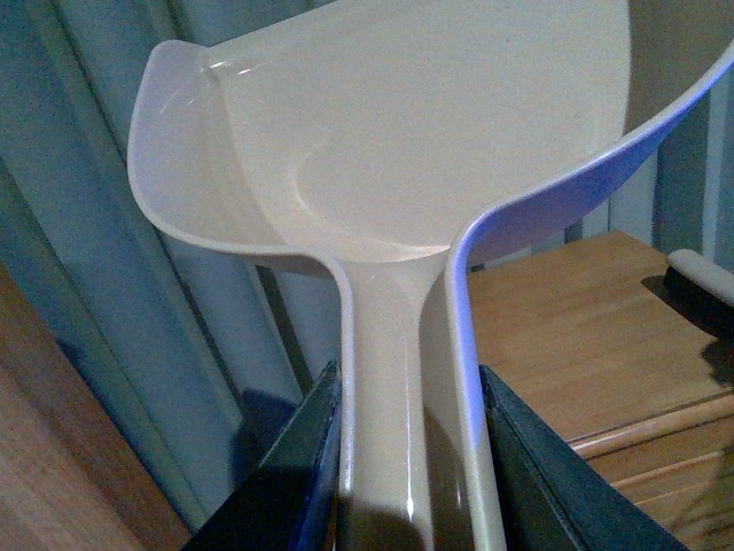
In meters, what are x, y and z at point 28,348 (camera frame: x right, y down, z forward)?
(-0.236, 0.046, 0.316)

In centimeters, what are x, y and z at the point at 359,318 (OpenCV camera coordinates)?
(-0.1, 0.8, 9.9)

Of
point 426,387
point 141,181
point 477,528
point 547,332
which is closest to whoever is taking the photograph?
point 477,528

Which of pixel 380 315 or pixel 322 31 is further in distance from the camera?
pixel 322 31

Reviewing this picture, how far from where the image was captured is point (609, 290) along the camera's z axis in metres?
0.674

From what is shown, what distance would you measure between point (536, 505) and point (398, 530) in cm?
2.6

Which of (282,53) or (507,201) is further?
(282,53)

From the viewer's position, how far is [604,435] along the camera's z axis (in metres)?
0.463

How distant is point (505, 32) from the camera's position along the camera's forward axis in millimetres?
190

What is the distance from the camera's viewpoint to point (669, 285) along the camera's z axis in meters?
0.647

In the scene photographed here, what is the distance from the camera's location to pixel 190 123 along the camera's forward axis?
0.219 metres

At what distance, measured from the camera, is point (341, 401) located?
0.087 m

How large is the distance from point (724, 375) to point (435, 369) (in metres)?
0.548

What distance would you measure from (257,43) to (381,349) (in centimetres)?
20.6

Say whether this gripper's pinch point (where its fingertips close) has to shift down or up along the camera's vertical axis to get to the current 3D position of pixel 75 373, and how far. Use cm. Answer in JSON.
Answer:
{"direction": "down", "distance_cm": 5.0}

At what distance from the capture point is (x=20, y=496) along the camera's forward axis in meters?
0.330

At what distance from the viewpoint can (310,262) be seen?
10.7 centimetres

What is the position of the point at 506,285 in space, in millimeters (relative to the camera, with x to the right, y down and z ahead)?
(233, 6, 764)

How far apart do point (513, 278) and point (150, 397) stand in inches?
25.66

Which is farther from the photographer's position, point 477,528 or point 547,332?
point 547,332

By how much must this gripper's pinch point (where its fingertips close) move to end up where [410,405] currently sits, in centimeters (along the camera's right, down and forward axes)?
(0.0, 0.4, -0.7)

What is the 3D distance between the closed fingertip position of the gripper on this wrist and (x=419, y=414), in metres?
0.010

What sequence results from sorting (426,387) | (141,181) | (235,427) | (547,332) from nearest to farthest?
1. (426,387)
2. (141,181)
3. (547,332)
4. (235,427)

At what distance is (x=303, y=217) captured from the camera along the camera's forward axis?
20.4cm

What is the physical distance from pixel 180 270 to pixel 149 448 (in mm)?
358

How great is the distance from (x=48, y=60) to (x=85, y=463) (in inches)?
21.08

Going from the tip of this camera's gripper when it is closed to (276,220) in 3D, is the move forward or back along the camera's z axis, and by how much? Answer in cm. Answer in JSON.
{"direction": "forward", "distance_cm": 10.5}
